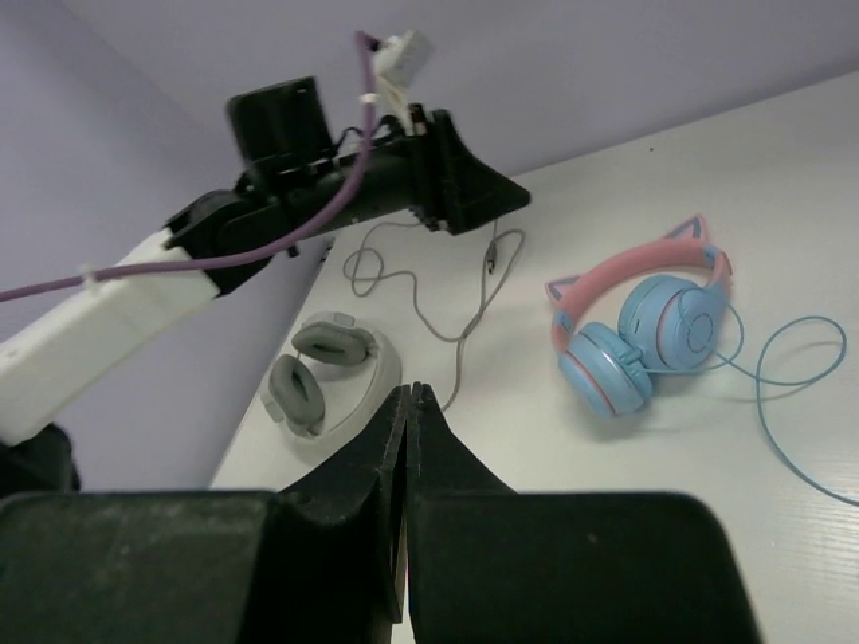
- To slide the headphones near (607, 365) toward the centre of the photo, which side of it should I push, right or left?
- Right
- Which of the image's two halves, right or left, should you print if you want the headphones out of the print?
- Left
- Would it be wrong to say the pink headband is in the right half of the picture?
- No
